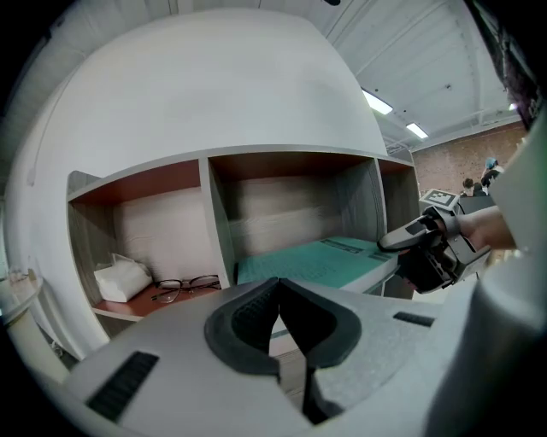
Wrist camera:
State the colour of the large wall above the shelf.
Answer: The wall above the shelf is white.
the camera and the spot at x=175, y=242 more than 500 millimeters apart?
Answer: no
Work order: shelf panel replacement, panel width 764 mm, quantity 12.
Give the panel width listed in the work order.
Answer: 764 mm
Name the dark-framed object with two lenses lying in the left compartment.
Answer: A pair of glasses
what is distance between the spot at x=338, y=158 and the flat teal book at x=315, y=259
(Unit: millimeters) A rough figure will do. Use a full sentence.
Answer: A straight line from the spot at x=338, y=158 to the flat teal book at x=315, y=259 would be 185 millimeters long.
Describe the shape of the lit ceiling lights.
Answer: Long and rectangular
